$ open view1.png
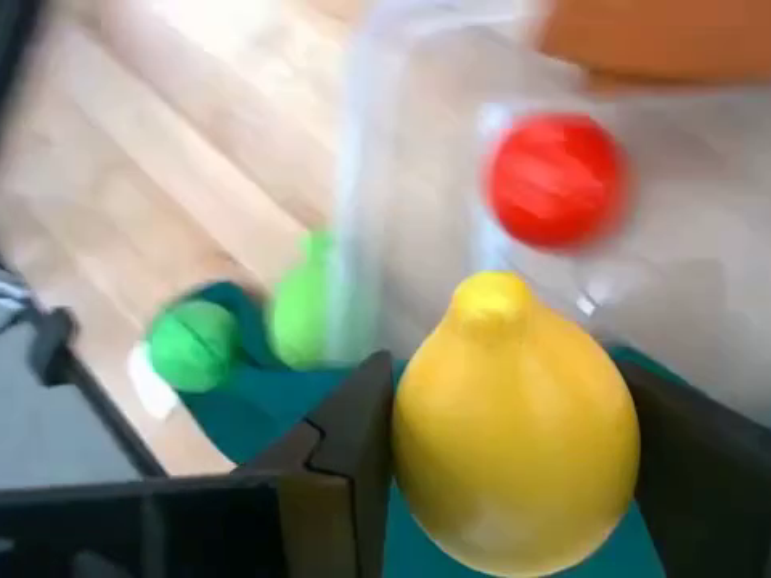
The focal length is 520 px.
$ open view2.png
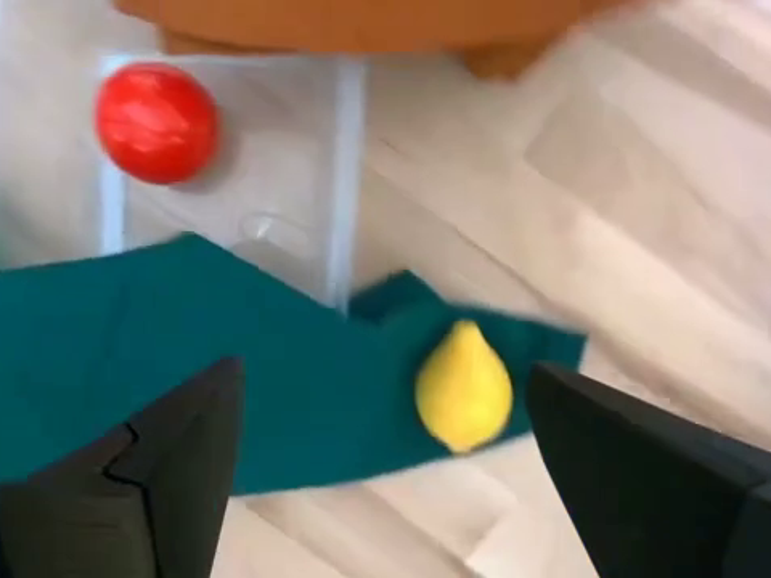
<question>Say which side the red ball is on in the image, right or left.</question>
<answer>left</answer>
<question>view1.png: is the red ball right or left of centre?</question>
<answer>right</answer>
